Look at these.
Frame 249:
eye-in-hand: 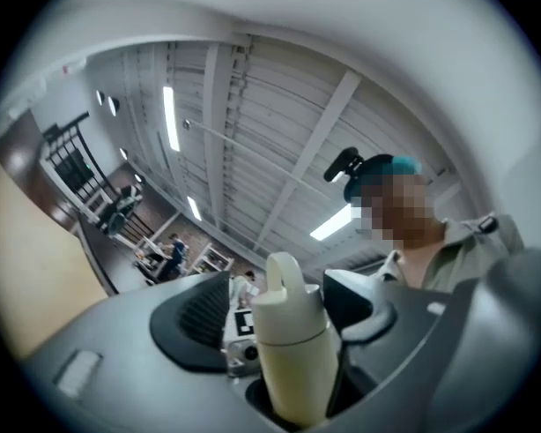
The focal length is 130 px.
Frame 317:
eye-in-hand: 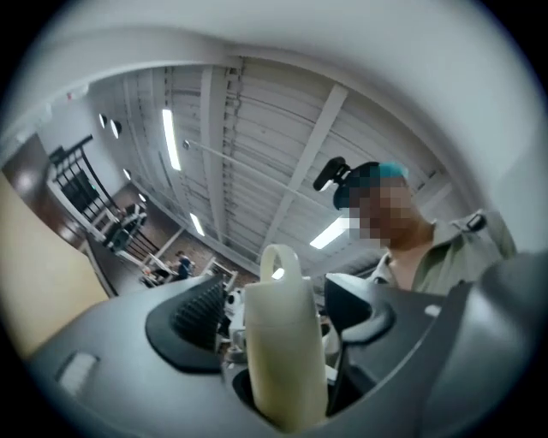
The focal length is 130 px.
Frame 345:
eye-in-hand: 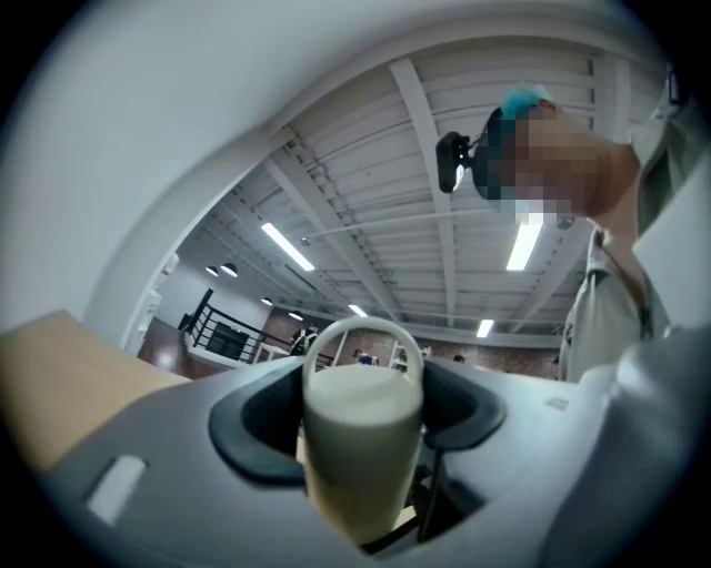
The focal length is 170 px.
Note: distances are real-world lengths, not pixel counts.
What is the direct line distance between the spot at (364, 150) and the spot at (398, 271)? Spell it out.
seven feet
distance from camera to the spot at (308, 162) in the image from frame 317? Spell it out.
five feet
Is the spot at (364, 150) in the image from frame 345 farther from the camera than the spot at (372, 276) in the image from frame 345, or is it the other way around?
the spot at (372, 276) in the image from frame 345
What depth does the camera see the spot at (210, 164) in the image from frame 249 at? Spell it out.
seven feet
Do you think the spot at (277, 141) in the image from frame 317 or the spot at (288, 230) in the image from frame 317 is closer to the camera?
the spot at (277, 141) in the image from frame 317
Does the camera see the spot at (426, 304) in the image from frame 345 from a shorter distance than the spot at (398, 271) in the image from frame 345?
no
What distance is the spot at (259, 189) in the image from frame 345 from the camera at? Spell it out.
eight feet
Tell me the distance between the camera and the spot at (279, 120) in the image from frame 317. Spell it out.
five feet
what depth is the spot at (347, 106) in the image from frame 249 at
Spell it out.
three feet
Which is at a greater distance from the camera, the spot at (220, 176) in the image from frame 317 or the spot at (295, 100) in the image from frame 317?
the spot at (220, 176) in the image from frame 317
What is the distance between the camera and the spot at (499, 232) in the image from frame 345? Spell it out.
six feet
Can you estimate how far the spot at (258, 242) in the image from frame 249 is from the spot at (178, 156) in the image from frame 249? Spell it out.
eleven feet
